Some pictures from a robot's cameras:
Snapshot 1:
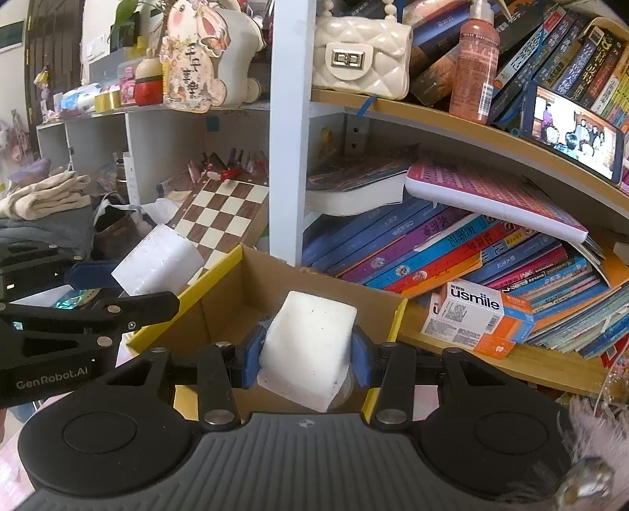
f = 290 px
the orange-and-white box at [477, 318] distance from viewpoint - 13 inches.
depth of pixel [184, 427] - 2 inches.
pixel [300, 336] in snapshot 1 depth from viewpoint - 5 inches.
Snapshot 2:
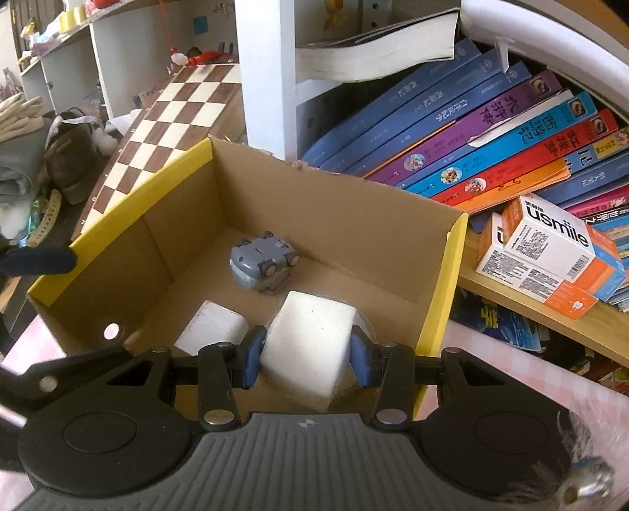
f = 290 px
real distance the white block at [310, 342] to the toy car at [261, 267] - 5 inches.
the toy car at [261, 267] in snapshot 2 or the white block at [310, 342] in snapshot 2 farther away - The toy car.
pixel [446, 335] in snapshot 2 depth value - 10 inches.
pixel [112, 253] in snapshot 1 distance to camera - 16 inches.
